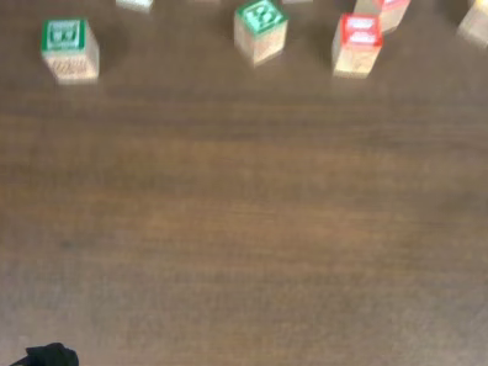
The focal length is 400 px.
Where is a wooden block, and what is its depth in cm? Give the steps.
Pixel: (69, 44)
Opposite edges: (42, 52), (99, 49)
Apparent span = sqrt((99 - 42)^2 + (52 - 49)^2) = 57 px
True span ≈ 3.9 cm
Depth = focal length * true span / apparent span = 400 * 3.9 / 57 = 27.4 cm
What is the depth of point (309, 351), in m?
0.257
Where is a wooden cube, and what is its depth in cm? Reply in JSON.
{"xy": [258, 43], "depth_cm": 30.4}
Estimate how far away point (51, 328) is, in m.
0.250
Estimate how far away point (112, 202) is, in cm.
27.8
